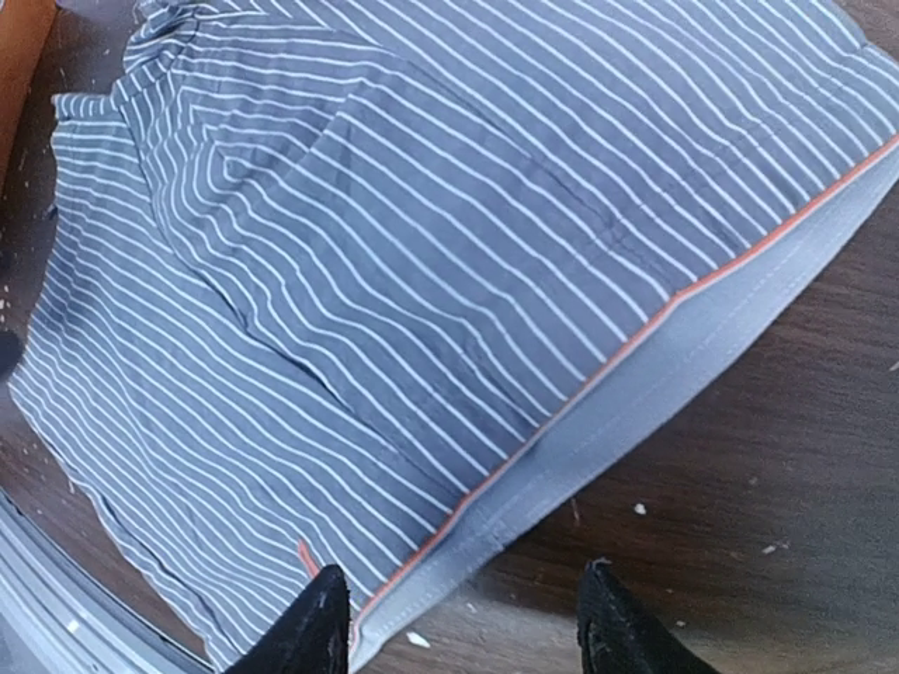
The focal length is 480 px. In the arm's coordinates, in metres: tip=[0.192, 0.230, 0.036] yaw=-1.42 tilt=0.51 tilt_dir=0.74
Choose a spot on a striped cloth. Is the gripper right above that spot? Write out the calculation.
Striped cloth: at (367, 230)
Where the gripper would land: (496, 537)
Gap right in the image ≈ -0.036 m
Gap up in the image ≈ 0.085 m
Image right, in the arm's axes = (cos(yaw), sin(yaw)) = (cos(-1.42), sin(-1.42)) = (0.150, -0.989)
Image up, in the arm's axes = (-sin(yaw), cos(yaw)) = (0.989, 0.150)
Move = gap right × image right + gap up × image up = -0.036 × (0.150, -0.989) + 0.085 × (0.989, 0.150) = (0.079, 0.048) m
Goal = tip + move = (0.192, 0.230) + (0.079, 0.048) = (0.271, 0.278) m
Length of the move = √(0.079² + 0.048²) = 0.092 m
Lined up (within 0.02 m)? 0.092 ≥ 0.02, so no
